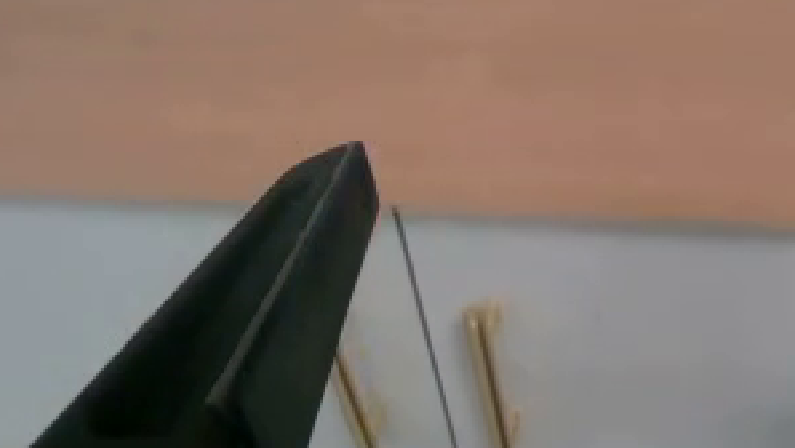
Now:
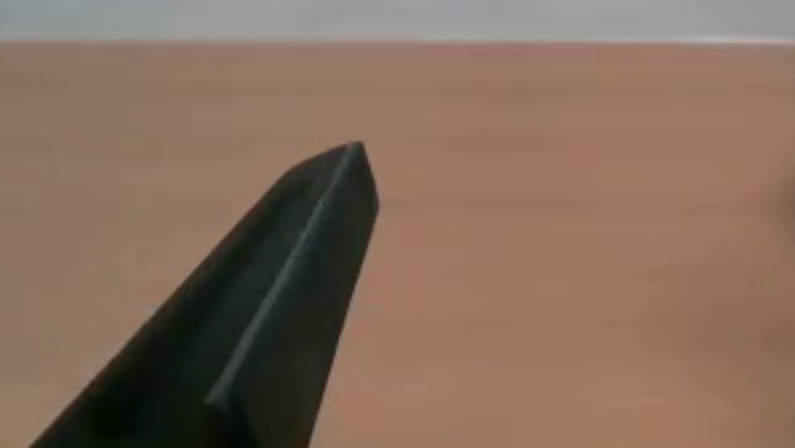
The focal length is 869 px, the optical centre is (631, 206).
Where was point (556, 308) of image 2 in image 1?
[717, 35]
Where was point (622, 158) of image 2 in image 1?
out of view
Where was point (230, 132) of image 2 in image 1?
out of view
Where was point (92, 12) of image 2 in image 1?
out of view
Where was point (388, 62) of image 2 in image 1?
out of view
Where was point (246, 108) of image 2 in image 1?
out of view
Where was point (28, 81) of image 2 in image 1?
out of view
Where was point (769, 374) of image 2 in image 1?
out of view
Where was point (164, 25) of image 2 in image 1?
out of view
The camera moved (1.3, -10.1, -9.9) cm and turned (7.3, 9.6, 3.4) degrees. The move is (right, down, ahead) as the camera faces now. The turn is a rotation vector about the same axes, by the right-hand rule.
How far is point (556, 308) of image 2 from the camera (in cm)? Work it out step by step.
Same point in image 1: (717, 35)
Lens distortion: small
Corrected for the turn = (717, 35) rotated by (-7.3, -9.6, -3.4) degrees = (564, 148)
Parallax in y = 148 - 308 = -160 px
Pixels from centre = 148 - 206 = -58 px
Depth = (focal length * move down - pixels from centre * move ahead) / parallax = (869 * (-10.1) - (-58) * (-9.9)) / (-160) = (-8776.9 - 574.2) / (-160) = -9351.1 / (-160) = 58.4 cm
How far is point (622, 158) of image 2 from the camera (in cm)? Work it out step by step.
Same point in image 1: out of view, so can't triangulate
Estimated depth ~ 76.4 cm
